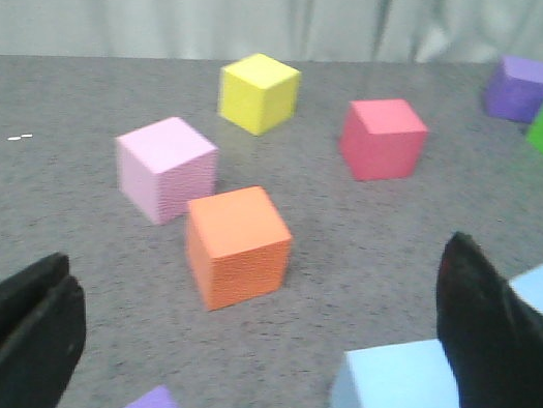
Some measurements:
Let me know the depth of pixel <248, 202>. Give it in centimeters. 38.8 cm.
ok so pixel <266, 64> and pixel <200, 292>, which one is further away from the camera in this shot Pixel <266, 64>.
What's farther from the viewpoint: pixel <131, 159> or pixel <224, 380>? Pixel <131, 159>.
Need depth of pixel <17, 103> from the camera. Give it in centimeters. 56.3 cm.
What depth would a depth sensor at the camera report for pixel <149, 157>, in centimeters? 41.8 cm.
